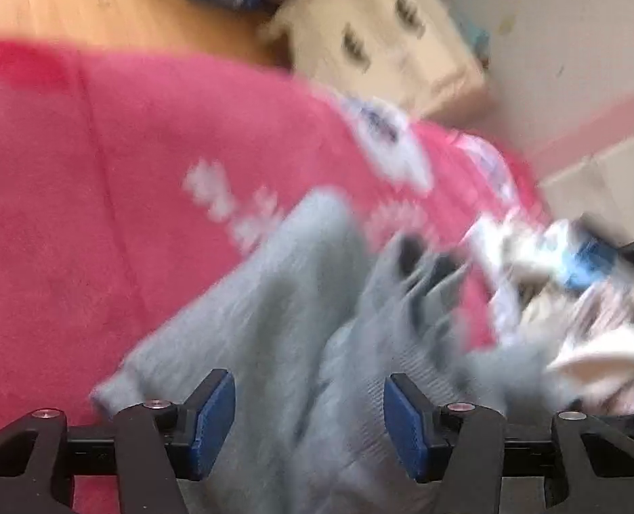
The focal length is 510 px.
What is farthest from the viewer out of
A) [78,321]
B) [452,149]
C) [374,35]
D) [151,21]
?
[374,35]

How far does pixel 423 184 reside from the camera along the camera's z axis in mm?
582

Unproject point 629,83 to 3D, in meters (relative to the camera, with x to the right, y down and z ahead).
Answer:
(0.984, -0.548, 1.297)

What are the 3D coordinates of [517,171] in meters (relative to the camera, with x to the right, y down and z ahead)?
(0.536, -0.229, 1.258)

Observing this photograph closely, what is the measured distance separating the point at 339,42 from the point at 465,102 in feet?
1.293

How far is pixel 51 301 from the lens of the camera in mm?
169

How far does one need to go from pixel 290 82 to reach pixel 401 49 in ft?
3.216

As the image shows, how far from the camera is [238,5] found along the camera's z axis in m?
1.379

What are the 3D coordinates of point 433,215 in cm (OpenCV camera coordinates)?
(13.4, -4.8, 56.5)

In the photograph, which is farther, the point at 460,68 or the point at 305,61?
the point at 305,61

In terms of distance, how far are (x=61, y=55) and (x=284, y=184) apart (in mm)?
164

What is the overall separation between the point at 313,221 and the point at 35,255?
0.152 metres

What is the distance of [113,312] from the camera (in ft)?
0.627

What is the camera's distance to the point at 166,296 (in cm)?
21.7

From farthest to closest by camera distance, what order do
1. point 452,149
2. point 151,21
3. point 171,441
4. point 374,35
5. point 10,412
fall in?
point 374,35, point 151,21, point 452,149, point 10,412, point 171,441

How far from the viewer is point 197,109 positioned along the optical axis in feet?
0.926

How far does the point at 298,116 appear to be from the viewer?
386mm

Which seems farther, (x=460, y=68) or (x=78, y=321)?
(x=460, y=68)

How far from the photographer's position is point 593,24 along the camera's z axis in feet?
4.334

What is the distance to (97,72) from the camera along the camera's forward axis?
22.7 cm

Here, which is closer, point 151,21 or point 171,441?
point 171,441

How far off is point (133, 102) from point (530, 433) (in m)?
0.234

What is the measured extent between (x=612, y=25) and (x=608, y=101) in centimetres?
25.9
